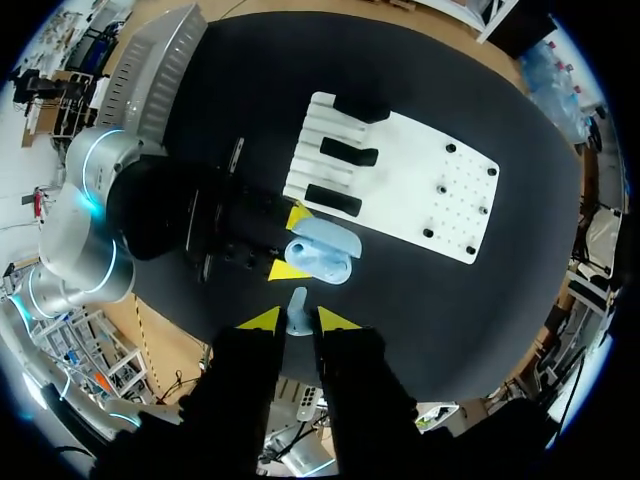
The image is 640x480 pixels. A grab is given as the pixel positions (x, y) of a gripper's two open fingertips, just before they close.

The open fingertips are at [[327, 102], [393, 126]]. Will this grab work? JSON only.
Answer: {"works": true}

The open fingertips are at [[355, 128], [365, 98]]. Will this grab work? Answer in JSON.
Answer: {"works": true}

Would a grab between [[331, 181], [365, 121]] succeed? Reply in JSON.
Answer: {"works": false, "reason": "blocked"}

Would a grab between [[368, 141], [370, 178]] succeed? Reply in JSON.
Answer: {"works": true}

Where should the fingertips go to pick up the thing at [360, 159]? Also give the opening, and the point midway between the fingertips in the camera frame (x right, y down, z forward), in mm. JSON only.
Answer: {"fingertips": [[343, 170], [352, 138]], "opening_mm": 43, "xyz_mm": [50, -96, 242]}

